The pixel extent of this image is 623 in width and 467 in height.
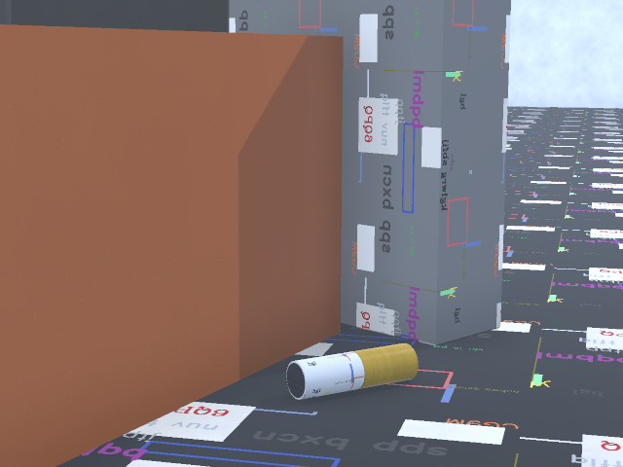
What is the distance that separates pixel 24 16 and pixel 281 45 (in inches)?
17.43

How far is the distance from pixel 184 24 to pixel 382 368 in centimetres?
84.5

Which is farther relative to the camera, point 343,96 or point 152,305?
point 343,96

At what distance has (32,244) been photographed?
0.42 m

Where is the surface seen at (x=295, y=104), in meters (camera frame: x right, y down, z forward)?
(-0.008, -0.067, 0.583)

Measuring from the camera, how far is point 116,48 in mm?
451

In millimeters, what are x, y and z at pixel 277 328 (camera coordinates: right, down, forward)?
(-18, 50, 586)

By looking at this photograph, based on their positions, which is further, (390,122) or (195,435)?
(390,122)

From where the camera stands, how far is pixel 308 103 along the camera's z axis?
595 millimetres

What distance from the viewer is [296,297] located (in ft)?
1.97

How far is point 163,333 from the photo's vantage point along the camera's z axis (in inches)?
19.50

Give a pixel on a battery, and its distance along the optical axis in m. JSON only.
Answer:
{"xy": [351, 371], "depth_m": 0.530}

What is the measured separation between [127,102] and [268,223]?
13.1 cm

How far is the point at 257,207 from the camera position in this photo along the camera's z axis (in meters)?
0.56

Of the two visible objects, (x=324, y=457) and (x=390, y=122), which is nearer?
(x=324, y=457)

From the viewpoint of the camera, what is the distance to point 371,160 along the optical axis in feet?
2.10

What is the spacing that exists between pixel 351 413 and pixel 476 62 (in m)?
0.22

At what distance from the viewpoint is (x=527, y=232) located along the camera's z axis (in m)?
1.03
